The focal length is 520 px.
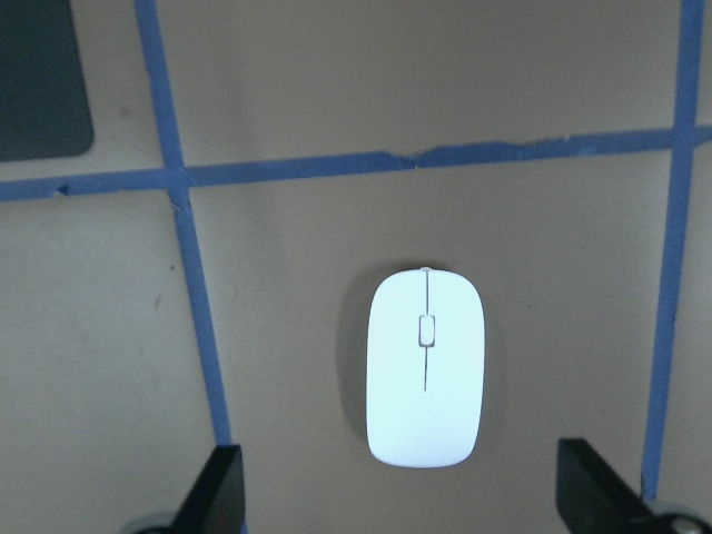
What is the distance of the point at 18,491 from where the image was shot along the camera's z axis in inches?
12.43

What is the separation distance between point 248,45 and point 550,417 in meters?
0.246

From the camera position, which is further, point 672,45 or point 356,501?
point 356,501

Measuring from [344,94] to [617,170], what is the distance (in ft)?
0.438

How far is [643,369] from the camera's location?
275 mm

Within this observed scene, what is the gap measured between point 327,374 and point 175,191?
124mm

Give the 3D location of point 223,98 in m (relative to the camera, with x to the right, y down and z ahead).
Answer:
(-0.063, -0.078, 0.240)

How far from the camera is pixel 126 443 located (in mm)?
301

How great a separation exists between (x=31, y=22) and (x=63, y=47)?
0.017 meters

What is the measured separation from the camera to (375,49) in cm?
23.2

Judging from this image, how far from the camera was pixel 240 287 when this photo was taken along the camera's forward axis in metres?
0.269

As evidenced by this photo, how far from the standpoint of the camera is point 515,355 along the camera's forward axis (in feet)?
0.901

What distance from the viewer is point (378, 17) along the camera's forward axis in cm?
22.8

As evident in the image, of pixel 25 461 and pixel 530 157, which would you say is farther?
pixel 25 461

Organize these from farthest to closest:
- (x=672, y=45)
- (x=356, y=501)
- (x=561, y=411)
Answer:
1. (x=356, y=501)
2. (x=561, y=411)
3. (x=672, y=45)

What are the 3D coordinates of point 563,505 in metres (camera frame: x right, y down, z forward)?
(0.056, 0.065, 0.141)

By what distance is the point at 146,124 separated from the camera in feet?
0.803

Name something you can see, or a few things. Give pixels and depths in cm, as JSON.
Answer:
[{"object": "mouse", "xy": [425, 368], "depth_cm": 25.3}]
